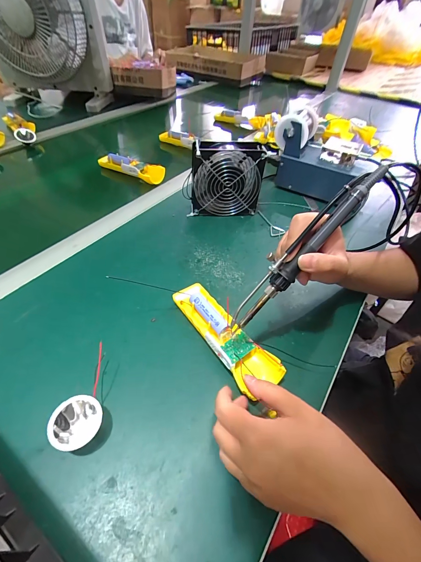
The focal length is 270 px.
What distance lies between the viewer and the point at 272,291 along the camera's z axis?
0.905ft

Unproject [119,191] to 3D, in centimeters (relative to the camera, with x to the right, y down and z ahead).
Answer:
(-37.1, -36.3, 110.9)

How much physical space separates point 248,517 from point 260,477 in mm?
62

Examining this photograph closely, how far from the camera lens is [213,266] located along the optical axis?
425 millimetres

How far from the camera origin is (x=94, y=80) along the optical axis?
841 mm

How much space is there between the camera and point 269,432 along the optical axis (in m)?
0.21

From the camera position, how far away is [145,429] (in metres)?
0.27

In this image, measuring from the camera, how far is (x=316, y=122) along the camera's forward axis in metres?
0.55

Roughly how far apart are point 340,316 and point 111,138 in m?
0.97

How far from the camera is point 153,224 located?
1.595ft

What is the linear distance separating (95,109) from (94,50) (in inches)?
5.70

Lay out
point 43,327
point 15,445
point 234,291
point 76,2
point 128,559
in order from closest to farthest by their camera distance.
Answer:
1. point 128,559
2. point 15,445
3. point 43,327
4. point 234,291
5. point 76,2

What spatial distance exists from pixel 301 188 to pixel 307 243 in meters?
0.35

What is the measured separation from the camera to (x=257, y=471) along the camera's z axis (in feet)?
0.66

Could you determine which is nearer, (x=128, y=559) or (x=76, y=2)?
(x=128, y=559)

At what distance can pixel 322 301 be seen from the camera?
0.39 m

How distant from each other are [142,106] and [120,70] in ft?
0.36

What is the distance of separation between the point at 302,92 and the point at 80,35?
87.9cm

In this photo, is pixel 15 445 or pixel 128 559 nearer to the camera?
pixel 128 559

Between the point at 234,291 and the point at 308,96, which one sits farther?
the point at 308,96

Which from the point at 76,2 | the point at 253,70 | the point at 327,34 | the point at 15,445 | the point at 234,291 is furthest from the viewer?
the point at 327,34

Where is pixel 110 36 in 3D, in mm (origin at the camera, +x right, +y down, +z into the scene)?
(-460, -1121, 1247)

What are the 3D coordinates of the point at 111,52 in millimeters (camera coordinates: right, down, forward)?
(-416, -958, 1145)
